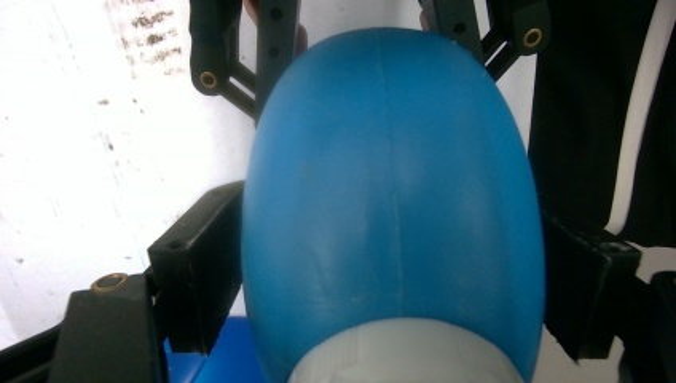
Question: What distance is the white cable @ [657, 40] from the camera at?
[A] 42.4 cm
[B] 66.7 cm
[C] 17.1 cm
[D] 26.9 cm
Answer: D

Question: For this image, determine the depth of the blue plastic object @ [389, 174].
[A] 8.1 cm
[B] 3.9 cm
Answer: A

